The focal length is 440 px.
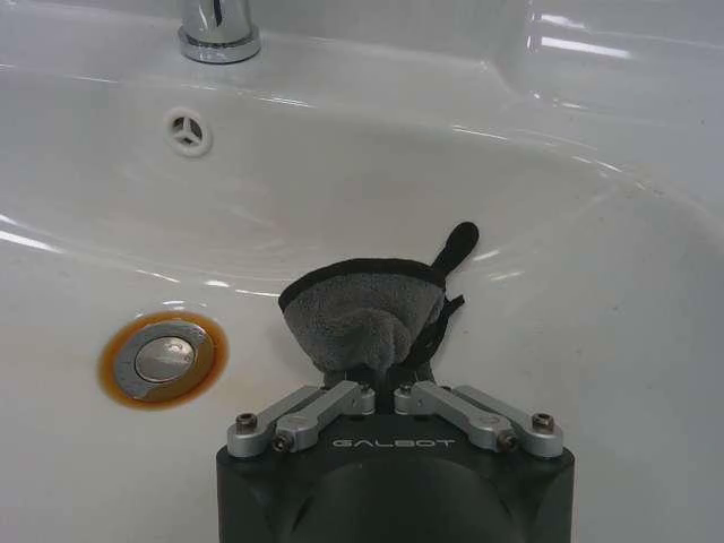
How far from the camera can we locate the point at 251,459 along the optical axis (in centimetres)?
12.0

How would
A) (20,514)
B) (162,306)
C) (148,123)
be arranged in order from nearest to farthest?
(20,514) < (148,123) < (162,306)

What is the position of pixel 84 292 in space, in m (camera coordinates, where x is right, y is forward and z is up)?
(-0.180, 0.290, -0.011)

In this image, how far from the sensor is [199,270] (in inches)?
11.76

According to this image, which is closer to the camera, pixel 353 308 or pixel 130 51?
pixel 353 308

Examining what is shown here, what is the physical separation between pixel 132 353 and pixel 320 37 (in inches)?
9.59

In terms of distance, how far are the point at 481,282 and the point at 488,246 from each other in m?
0.022

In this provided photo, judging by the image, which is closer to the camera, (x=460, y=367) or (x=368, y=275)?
(x=368, y=275)

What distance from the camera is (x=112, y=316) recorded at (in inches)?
11.19

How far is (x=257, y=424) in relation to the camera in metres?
0.130

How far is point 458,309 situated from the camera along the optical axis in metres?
0.263

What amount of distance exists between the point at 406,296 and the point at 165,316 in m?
0.166

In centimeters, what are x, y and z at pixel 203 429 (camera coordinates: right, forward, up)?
(-8.4, 24.3, -8.5)

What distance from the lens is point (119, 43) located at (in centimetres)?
28.4

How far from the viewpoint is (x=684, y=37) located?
0.265 metres

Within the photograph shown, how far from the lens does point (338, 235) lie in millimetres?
277

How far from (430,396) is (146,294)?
8.63 inches
